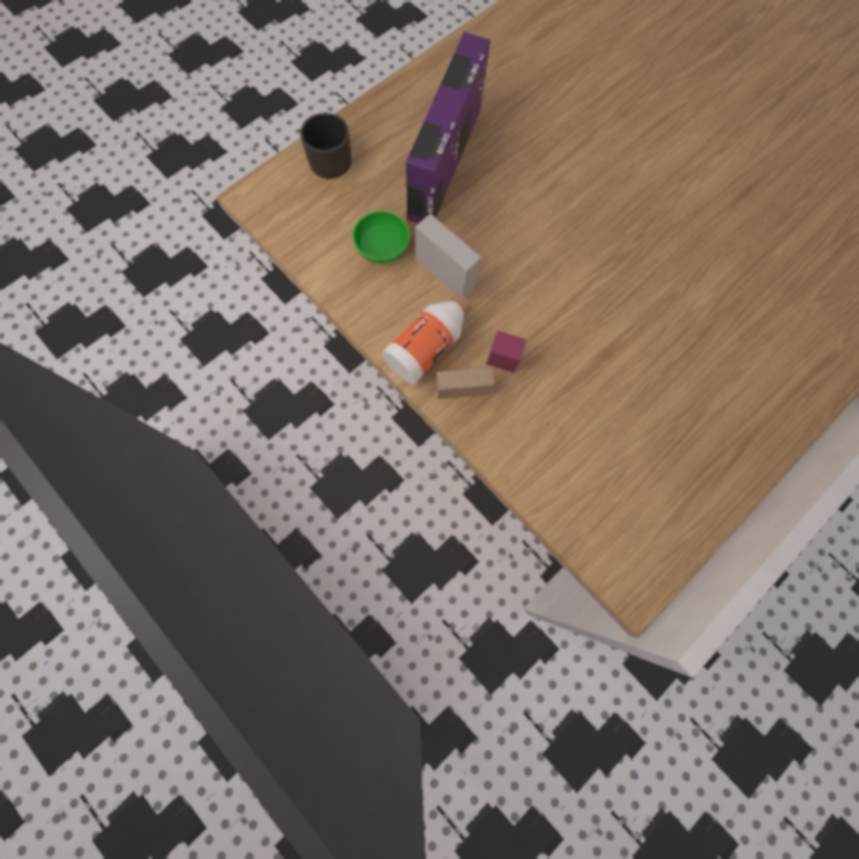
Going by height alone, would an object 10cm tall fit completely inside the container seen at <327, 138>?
no
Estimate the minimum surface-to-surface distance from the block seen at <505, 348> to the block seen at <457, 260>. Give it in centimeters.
8
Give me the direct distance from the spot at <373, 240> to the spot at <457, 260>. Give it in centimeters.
15
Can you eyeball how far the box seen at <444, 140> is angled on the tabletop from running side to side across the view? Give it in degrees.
70
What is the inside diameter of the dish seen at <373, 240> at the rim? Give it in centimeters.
7
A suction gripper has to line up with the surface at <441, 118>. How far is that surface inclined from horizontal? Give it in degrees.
0
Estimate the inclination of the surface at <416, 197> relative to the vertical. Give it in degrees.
0
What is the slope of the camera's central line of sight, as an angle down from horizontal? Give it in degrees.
75
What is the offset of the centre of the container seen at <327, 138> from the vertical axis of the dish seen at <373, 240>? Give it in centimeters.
16
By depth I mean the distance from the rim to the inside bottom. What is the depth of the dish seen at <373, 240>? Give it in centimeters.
2
